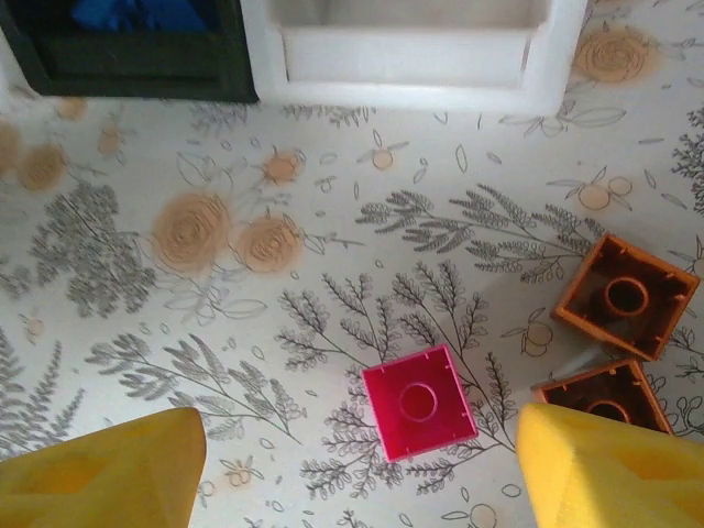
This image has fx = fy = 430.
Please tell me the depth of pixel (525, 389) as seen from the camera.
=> The camera is separated from pixel (525, 389) by 16.0 cm.
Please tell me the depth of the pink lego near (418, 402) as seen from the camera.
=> The camera is separated from the pink lego near (418, 402) by 15.1 cm.
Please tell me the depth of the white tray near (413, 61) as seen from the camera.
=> The camera is separated from the white tray near (413, 61) by 15.9 cm.
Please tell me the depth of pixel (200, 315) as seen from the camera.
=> The camera is separated from pixel (200, 315) by 19.4 cm.
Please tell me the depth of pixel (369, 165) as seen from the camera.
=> The camera is separated from pixel (369, 165) by 19.6 cm.
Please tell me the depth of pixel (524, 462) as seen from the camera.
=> The camera is separated from pixel (524, 462) by 9.1 cm.
